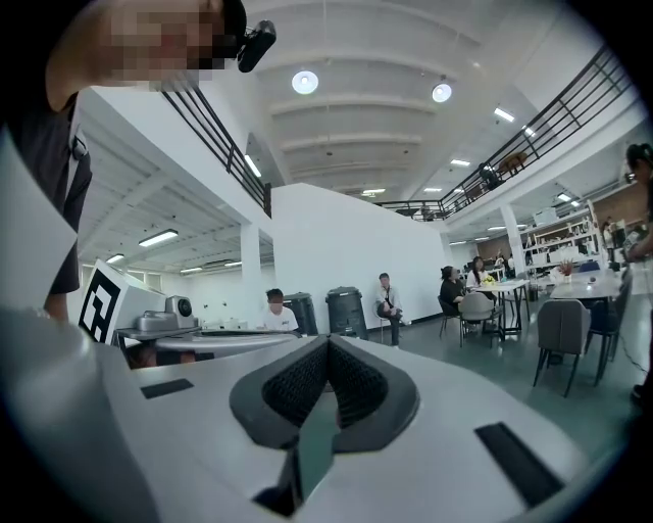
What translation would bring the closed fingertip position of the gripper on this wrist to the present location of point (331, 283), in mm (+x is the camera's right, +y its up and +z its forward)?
(78, -409, 2852)

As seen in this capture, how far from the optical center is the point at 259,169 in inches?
206.64

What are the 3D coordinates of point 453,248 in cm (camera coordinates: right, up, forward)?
(660.1, 56.5, 678.7)

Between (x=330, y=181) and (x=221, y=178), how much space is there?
246.96 inches

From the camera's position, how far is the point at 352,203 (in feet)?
10.845

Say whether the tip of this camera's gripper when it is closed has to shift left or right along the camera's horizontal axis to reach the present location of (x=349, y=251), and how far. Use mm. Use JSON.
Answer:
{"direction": "right", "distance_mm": 451}

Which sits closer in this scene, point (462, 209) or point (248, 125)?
point (248, 125)

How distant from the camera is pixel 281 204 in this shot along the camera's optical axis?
333.1 cm

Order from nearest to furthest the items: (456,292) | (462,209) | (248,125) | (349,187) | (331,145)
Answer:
(456,292)
(248,125)
(462,209)
(331,145)
(349,187)

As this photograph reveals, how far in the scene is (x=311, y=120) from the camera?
392.6 centimetres

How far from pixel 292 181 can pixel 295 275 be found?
196.85 inches

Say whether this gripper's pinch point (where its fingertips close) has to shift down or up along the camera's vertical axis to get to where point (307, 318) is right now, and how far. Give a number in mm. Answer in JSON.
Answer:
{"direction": "down", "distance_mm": 872}

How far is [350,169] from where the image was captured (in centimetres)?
625.0

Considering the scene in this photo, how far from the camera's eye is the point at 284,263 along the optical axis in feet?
10.027

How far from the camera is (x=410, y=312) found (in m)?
2.964

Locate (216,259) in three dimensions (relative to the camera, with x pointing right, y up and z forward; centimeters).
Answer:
(-390.1, -1.6, 479.0)

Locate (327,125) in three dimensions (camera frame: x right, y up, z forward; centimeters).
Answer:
(-1.3, 446.2, 419.0)

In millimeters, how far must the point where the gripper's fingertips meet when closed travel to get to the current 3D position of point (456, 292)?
2807

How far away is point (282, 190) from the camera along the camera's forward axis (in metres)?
3.406

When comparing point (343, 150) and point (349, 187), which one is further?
point (349, 187)

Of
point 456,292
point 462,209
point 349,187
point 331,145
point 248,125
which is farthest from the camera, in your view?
point 349,187

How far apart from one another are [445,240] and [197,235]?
9117 millimetres

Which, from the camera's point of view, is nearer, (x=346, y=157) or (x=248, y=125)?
(x=248, y=125)

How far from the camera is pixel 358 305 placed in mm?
2346

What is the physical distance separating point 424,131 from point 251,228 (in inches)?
279.01

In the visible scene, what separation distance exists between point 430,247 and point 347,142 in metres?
4.610

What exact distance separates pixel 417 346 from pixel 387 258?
5.769ft
